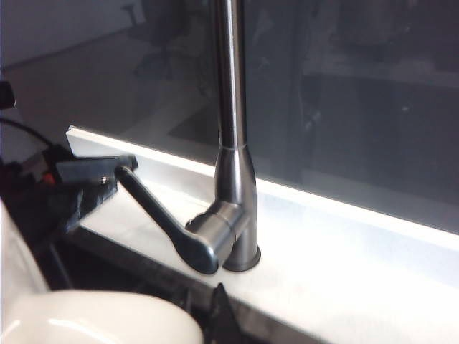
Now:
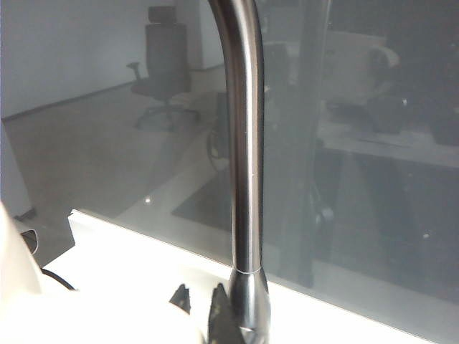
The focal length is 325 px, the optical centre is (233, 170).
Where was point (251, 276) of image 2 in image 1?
[236, 152]
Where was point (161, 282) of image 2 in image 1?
[158, 189]
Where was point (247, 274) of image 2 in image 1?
[232, 151]
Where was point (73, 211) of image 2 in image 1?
[71, 127]
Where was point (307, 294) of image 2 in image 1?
[293, 188]
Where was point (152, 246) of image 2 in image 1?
[148, 154]
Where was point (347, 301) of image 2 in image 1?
[330, 190]
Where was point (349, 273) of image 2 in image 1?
[332, 161]
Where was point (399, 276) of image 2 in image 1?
[379, 158]
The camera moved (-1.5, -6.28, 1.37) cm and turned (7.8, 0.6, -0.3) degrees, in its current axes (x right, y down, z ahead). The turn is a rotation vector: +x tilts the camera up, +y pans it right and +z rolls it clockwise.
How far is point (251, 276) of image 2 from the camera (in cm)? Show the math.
Same point in image 1: (236, 152)
Lens distortion: small
With the camera's turn undone = (236, 152) rotated by (-7.8, -0.6, 0.3) degrees = (233, 196)
Disparity in y = 196 - 276 = -80 px
Pixels from centre = 196 - 170 = 26 px
Depth = (focal length · move down - pixels from centre · move ahead) / disparity = (325 · (-6.28) - 26 · 1.37) / (-80) = (-2041 - 35.62) / (-80) = -2076.62 / (-80) = 26.0 cm
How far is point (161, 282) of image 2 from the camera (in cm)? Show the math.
Same point in image 1: (158, 189)
Lens distortion: small
With the camera's turn undone = (158, 189) rotated by (-7.8, -0.6, 0.3) degrees = (153, 234)
Disparity in y = 234 - 282 = -48 px
Pixels from centre = 234 - 170 = 64 px
Depth = (focal length · move down - pixels from centre · move ahead) / disparity = (325 · (-6.28) - 64 · 1.37) / (-48) = (-2041 - 87.68) / (-48) = -2128.68 / (-48) = 44.3 cm
